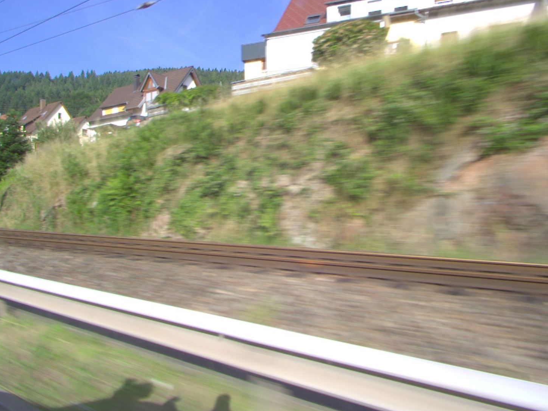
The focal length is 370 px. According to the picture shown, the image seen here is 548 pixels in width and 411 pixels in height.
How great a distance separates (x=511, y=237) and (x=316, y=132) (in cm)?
537

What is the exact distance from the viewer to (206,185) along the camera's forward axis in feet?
39.4

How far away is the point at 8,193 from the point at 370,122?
2108cm

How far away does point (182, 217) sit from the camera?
12310 mm

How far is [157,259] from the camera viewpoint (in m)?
6.54

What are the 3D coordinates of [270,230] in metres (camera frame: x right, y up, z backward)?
(-0.09, -0.66, -10.31)

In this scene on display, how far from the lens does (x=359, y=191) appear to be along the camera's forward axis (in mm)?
8981

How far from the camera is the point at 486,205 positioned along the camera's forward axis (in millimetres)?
7666

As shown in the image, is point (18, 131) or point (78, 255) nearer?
point (78, 255)

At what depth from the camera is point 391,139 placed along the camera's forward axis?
9417mm

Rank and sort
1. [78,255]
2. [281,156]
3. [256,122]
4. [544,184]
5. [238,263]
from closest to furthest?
[238,263] → [78,255] → [544,184] → [281,156] → [256,122]

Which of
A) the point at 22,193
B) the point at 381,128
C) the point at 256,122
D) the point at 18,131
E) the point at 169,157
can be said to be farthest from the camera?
the point at 18,131

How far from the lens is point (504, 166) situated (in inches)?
301

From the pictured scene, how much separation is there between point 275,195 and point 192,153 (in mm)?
3695

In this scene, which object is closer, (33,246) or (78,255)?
(78,255)

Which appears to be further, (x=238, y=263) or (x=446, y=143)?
(x=446, y=143)

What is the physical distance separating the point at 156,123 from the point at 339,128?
8494 millimetres

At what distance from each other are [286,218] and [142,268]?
524cm

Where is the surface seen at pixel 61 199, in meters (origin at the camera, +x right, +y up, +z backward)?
(-9.45, 0.26, -16.56)

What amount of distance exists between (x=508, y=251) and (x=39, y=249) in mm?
9466

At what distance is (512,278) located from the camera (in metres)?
5.05

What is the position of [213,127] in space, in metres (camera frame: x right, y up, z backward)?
(-2.11, 2.64, -13.00)

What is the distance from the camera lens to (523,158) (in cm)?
757
